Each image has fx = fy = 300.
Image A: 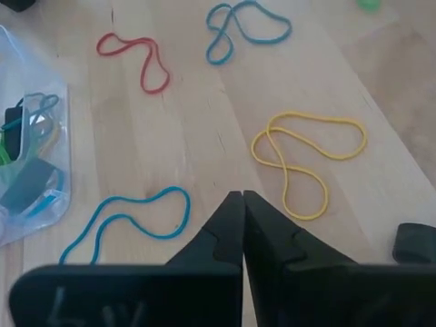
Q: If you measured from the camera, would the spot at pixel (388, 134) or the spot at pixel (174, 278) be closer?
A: spot at pixel (174, 278)
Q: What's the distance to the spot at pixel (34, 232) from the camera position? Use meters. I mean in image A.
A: 0.277
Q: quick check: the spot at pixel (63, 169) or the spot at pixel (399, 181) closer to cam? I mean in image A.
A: spot at pixel (399, 181)
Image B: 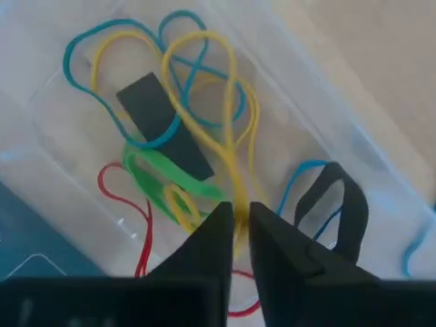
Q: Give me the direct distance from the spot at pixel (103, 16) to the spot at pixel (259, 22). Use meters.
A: 0.074
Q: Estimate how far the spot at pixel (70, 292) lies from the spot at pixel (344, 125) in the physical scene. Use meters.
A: 0.148
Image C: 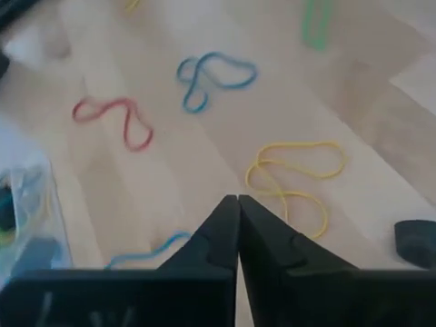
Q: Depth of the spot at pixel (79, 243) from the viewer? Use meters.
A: 0.275
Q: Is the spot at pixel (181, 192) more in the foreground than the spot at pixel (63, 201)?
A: Yes.
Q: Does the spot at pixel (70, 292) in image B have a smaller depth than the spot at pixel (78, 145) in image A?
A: Yes.
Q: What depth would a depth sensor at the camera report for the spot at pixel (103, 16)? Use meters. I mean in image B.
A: 0.139
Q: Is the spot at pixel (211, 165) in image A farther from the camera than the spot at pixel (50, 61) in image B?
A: Yes.
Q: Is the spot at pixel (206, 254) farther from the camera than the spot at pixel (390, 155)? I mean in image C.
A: No.
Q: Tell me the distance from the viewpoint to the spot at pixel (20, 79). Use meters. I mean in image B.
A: 0.150
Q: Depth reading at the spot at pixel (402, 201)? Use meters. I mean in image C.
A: 0.196
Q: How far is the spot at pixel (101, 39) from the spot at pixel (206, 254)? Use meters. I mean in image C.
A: 0.421
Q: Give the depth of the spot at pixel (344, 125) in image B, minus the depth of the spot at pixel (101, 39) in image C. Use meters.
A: -0.252
